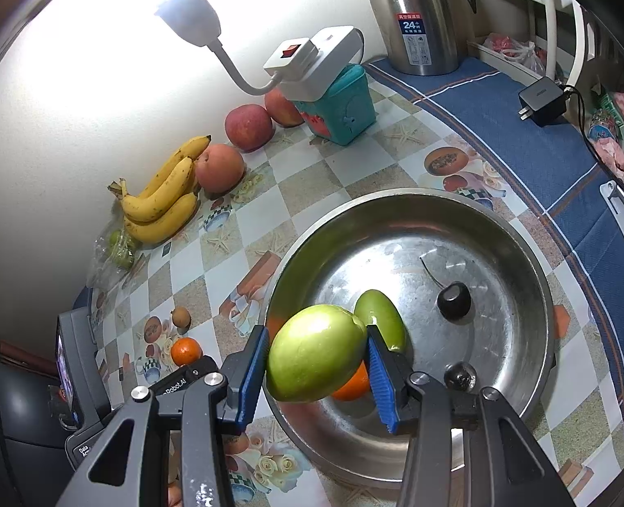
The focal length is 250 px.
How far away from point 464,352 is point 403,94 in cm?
33.8

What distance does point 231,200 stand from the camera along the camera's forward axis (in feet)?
1.09

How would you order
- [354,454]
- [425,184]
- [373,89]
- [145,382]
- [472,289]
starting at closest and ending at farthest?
[354,454]
[472,289]
[425,184]
[145,382]
[373,89]

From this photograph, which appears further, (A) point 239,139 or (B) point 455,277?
(A) point 239,139

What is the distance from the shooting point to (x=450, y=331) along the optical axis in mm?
170

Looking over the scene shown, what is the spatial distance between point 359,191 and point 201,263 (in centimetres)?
21.7

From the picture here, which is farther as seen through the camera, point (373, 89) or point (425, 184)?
point (373, 89)

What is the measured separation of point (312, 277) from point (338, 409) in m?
0.12

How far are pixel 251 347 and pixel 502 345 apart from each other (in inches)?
7.21

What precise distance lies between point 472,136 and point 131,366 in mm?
587

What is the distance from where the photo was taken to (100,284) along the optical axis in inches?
16.60

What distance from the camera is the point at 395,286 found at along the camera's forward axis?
204 mm

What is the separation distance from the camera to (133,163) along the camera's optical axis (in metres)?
0.38

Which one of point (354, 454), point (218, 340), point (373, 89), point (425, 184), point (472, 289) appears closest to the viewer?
point (354, 454)

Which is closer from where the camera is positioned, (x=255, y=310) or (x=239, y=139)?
(x=255, y=310)

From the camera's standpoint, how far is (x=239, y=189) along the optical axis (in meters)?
0.34

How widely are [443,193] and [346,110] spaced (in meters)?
0.15

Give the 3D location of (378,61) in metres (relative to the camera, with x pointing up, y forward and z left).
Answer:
(0.368, 0.364, -0.125)

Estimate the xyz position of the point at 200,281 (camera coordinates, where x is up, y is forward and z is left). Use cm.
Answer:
(-3.4, 29.9, 14.3)

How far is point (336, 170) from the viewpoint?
280mm

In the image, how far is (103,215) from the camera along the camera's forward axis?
1.401ft

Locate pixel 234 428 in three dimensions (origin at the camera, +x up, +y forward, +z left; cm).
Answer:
(-5.1, 5.8, 2.3)

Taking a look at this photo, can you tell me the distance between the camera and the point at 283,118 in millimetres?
337
